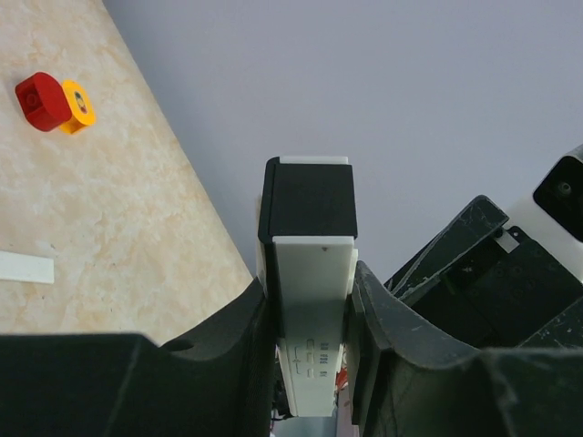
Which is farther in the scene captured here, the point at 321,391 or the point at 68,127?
the point at 68,127

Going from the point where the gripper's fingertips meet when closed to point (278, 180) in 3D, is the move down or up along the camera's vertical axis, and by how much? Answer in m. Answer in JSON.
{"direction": "up", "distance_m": 0.029}

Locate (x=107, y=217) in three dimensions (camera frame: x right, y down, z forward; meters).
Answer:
(-0.246, -0.002, 0.542)

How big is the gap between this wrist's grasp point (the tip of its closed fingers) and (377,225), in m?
0.69

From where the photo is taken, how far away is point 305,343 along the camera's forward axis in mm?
127

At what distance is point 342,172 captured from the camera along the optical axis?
3.99 inches

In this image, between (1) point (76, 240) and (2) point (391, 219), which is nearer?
(1) point (76, 240)

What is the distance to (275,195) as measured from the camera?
9.7cm

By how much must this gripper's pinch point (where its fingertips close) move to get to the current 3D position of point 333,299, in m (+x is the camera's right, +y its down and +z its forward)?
(0.002, 0.003, -0.041)

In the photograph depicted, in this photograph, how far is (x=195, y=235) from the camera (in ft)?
2.37

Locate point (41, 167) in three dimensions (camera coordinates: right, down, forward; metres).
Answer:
(-0.293, -0.059, 0.478)

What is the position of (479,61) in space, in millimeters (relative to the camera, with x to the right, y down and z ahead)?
(338, -282, 682)

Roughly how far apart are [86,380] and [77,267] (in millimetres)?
498

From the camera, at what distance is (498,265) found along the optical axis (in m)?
0.22

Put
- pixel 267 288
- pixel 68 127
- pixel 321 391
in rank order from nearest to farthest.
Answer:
pixel 267 288 < pixel 321 391 < pixel 68 127

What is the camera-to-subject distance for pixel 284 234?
9.0 cm

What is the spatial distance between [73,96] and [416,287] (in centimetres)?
51.0

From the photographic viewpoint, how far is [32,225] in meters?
0.44

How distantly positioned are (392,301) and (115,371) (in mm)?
81

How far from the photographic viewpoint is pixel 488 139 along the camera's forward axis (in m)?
0.72

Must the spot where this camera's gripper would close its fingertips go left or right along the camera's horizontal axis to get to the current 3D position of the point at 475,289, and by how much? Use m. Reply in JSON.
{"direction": "right", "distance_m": 0.098}

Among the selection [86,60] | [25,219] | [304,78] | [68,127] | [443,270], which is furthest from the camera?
[304,78]

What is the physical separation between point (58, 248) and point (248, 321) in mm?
445

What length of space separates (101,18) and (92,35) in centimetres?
6.5

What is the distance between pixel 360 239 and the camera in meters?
0.84

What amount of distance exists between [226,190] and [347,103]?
317 millimetres

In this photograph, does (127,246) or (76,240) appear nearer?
(76,240)
